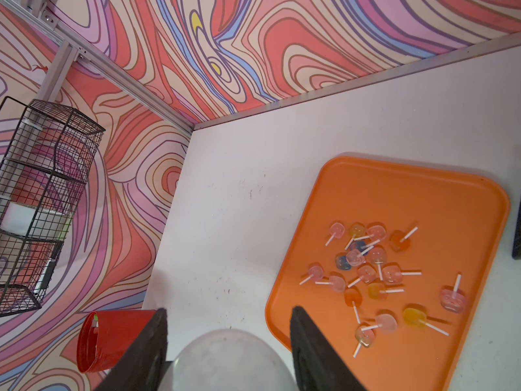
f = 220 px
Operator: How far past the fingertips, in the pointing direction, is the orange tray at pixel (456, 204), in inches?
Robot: Approx. 7.4 in.
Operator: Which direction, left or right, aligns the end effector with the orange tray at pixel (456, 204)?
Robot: right
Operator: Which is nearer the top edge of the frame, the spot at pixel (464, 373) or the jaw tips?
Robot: The jaw tips.
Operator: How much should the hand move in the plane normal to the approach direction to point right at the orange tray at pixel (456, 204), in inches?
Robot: 11.4 in to the right, then 1.9 in down.
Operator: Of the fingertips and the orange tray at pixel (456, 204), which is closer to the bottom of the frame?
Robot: The fingertips.
